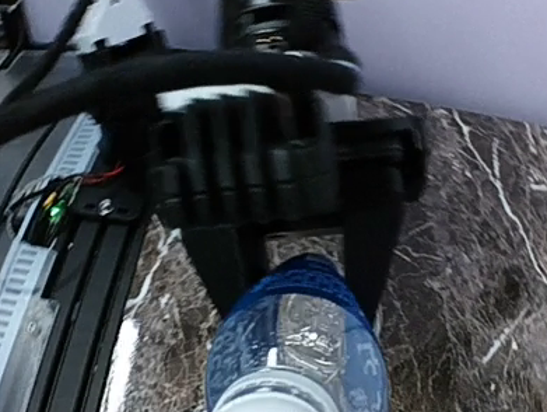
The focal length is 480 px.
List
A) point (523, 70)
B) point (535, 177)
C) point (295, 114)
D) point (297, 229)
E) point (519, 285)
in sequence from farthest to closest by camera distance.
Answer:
point (523, 70) > point (535, 177) > point (519, 285) > point (297, 229) > point (295, 114)

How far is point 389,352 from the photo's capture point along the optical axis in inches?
15.30

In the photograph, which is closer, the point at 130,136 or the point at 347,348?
the point at 347,348

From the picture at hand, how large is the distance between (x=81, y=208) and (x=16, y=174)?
0.338 feet

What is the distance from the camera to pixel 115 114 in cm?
42.0

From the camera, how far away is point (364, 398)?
12.0cm

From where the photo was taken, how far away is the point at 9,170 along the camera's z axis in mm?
477

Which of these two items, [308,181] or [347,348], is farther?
[347,348]

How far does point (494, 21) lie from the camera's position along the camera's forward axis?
56.4 cm

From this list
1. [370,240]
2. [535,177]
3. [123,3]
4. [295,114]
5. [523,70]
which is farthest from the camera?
[523,70]

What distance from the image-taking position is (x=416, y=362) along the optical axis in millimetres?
383

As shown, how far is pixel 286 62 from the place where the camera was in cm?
7.8

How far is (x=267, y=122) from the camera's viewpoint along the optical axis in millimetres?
82

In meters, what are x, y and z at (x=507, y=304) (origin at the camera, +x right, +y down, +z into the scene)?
(0.230, 0.097, 0.427)

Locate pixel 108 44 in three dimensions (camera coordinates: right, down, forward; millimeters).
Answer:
(-139, -136, 373)

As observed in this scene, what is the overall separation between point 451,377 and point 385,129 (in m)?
0.303

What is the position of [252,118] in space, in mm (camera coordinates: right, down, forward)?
(-4, -15, 80)

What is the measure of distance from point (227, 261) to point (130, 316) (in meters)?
0.264

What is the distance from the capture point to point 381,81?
2.145 ft

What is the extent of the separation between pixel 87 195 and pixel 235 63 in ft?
1.390

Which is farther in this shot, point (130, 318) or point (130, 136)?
point (130, 136)

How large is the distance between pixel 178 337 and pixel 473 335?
0.263 meters
